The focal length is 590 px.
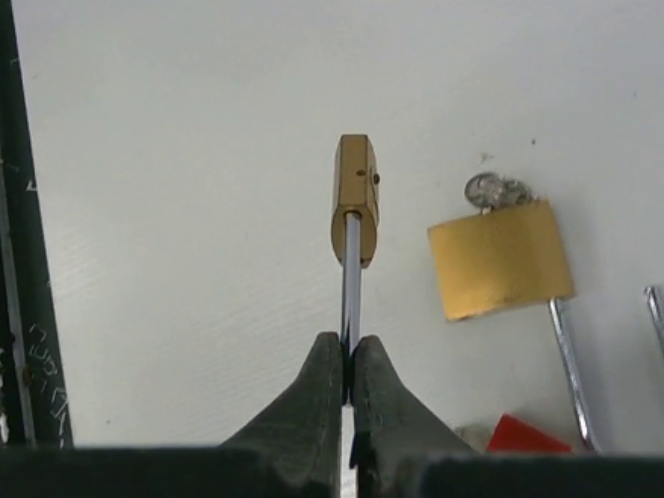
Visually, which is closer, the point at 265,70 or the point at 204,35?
the point at 265,70

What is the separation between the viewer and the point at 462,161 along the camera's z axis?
0.300 m

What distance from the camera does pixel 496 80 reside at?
0.306 meters

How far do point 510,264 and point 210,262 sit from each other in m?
0.163

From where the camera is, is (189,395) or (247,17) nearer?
(189,395)

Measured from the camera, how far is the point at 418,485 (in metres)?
0.034

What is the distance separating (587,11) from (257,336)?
0.238 meters

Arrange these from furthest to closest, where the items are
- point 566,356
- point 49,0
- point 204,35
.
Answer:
point 49,0 → point 204,35 → point 566,356

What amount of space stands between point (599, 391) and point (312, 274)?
0.485 ft

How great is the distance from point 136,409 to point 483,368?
18.7 centimetres

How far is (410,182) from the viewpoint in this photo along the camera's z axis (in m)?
0.306

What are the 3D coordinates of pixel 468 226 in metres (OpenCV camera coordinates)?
(0.062, -0.010, 0.270)

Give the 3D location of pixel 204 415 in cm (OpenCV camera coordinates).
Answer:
(-6.6, 8.7, 30.7)

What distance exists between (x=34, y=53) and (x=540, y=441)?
418mm

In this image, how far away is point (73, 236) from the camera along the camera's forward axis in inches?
14.68

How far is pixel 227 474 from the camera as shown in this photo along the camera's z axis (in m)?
0.034

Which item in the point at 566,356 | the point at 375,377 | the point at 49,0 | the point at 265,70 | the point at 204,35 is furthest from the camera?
the point at 49,0

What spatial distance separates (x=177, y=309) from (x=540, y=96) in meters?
0.223

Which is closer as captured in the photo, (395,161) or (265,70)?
(395,161)

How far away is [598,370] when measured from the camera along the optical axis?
25.0 cm

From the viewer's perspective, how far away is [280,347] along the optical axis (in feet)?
0.997

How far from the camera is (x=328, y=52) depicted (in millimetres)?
347

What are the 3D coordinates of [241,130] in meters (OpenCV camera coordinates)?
(-0.053, -0.069, 0.352)
